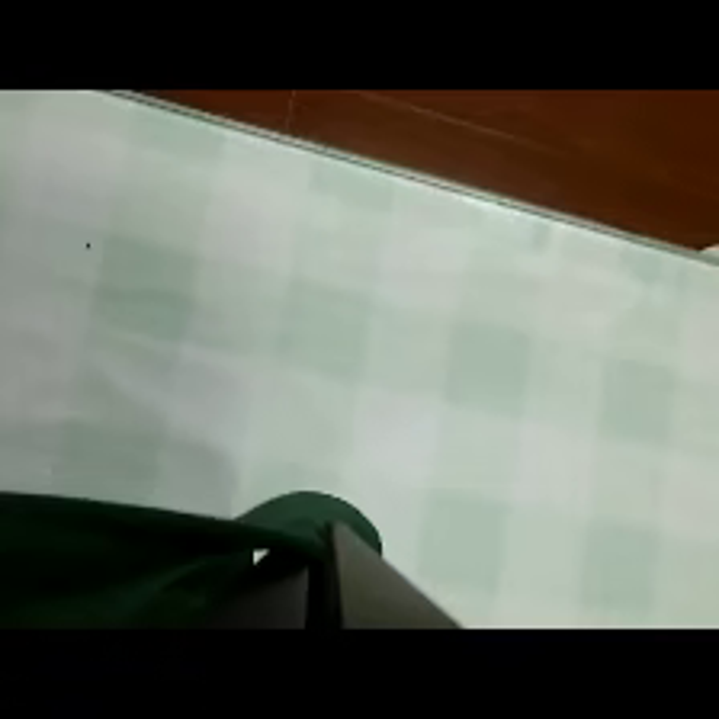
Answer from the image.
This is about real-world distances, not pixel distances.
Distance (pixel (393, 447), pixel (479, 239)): 11.3 centimetres
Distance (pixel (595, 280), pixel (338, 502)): 17.6 centimetres
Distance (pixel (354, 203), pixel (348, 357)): 7.4 centimetres
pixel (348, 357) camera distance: 33.9 centimetres
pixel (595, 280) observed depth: 37.5 centimetres
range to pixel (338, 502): 32.9 centimetres
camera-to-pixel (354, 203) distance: 34.8 centimetres
